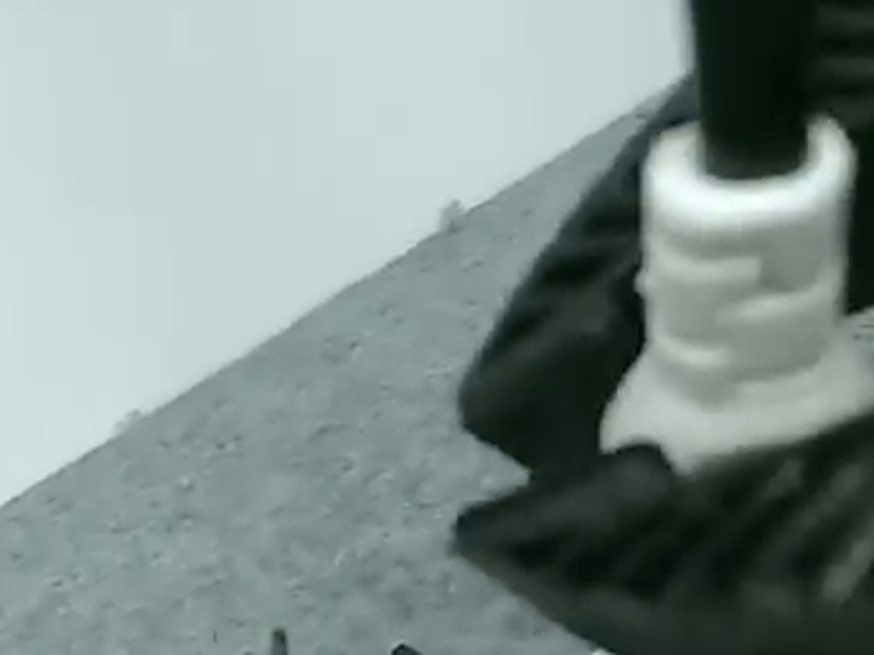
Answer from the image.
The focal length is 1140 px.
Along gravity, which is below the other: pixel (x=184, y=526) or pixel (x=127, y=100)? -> pixel (x=184, y=526)
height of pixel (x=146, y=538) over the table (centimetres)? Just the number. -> 0.0
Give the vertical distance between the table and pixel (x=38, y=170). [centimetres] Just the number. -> 11.3
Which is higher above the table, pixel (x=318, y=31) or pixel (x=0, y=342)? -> pixel (x=318, y=31)
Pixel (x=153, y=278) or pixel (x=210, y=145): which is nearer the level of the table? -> pixel (x=153, y=278)
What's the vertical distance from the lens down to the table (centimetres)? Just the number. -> 21.8
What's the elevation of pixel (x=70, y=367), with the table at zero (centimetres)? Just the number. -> 3.6
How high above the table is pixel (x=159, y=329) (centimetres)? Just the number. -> 3.1
